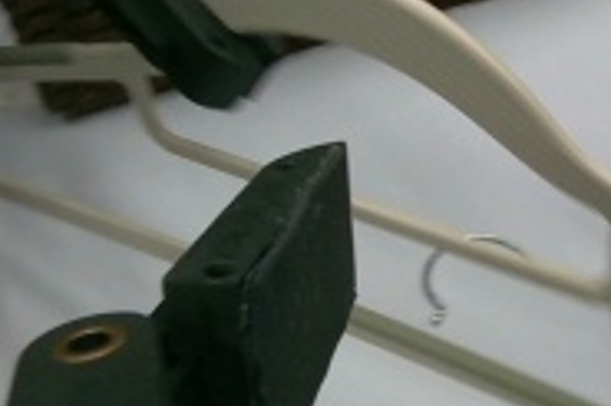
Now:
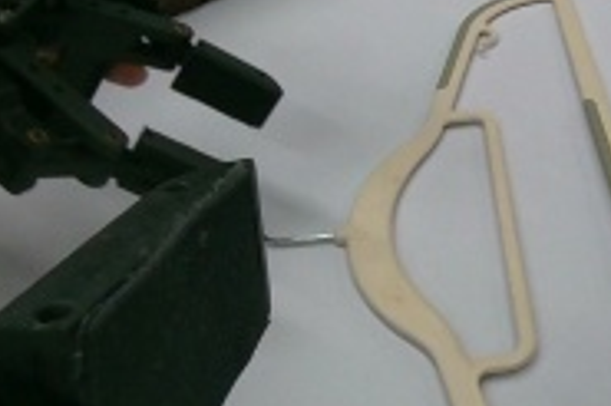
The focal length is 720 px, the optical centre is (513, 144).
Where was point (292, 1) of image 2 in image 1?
[573, 15]
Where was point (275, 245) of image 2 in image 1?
[543, 279]
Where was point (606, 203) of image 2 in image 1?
out of view
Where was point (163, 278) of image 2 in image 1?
on the gripper
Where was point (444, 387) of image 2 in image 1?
out of view
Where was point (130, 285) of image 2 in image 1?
on the gripper
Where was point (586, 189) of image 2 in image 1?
out of view
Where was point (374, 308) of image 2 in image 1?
out of view
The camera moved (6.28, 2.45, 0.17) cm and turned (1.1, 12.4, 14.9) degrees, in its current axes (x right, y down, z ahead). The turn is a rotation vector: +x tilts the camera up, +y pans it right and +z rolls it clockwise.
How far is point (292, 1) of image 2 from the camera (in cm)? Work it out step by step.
Match in image 1: (573, 15)
Lens distortion: small
With the camera's turn undone = (573, 15) rotated by (-1.1, -12.4, -14.9) degrees = (384, 37)
Disparity in x = 384 − 292 = 92 px
Pixels from centre = 384 − 513 = -129 px
Depth = (focal length × move right − pixels from centre × move ahead) / disparity = (720 × 6.28 − (-129) × 0.17) / 92 = (4521.6 − (-21.93)) / 92 = 4543.53 / 92 = 49.4 cm
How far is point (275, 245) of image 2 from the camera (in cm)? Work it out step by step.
Match in image 1: (543, 279)
Lens distortion: small
With the camera's turn undone = (543, 279) rotated by (-1.1, -12.4, -14.9) degrees = (424, 303)
Disparity in x = 424 − 275 = 149 px
Pixels from centre = 424 − 513 = -89 px
Depth = (focal length × move right − pixels from centre × move ahead) / disparity = (720 × 6.28 − (-89) × 0.17) / 149 = (4521.6 − (-15.13)) / 149 = 4536.73 / 149 = 30.4 cm
